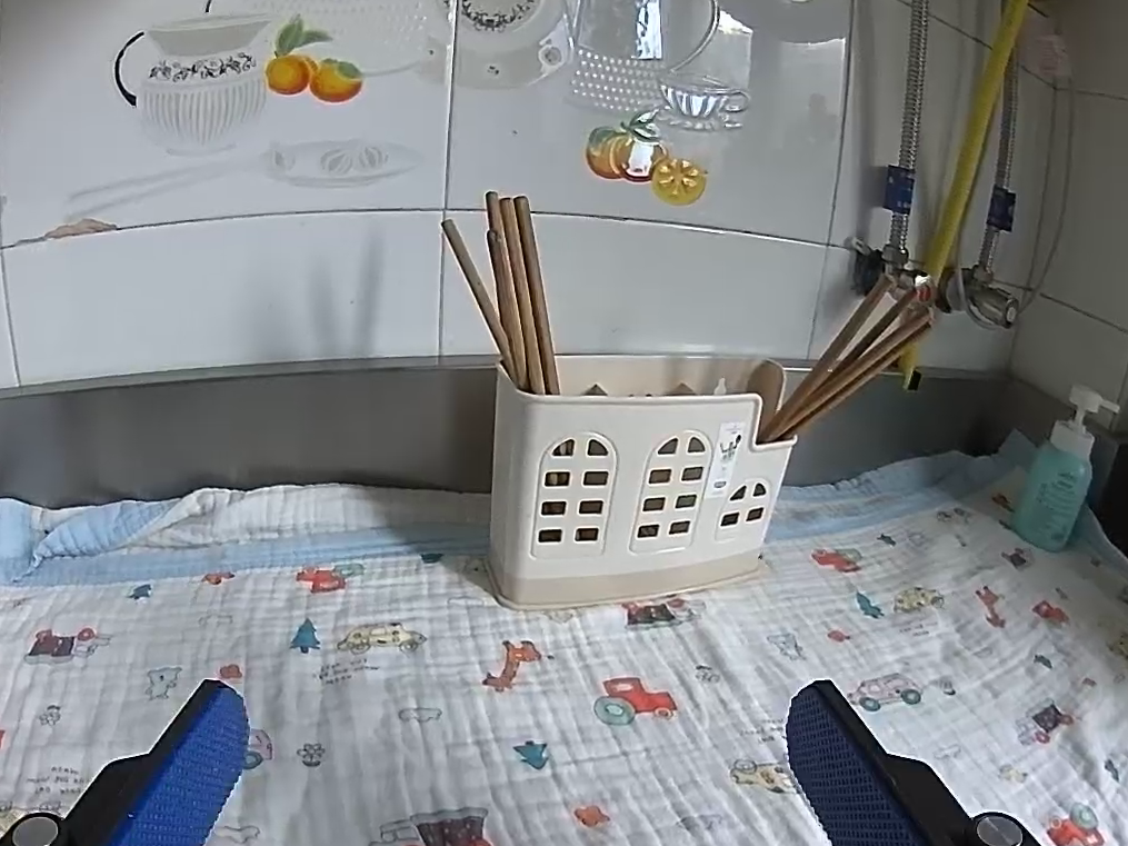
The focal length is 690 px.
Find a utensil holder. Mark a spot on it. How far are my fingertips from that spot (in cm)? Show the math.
Where the fingertips would meet: at (515, 673), depth ≈ 13.1 cm
Utensil holder: at (629, 490), depth ≈ 39.7 cm
Forward = object depth − fingertip depth = 39.7 − 13.1 = 26.6 cm
Right of the fingertips ≈ 6.6 cm
Down from the fingertips ≈ -3.7 cm
Total distance = √(forward² + right² + down²) = √(26.6² + 6.6² + (-3.7)²) = 27.7 cm
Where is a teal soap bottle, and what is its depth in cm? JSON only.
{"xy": [1055, 490], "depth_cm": 50.6}
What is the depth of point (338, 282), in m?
0.454
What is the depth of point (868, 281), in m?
0.543
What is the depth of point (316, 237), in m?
0.434
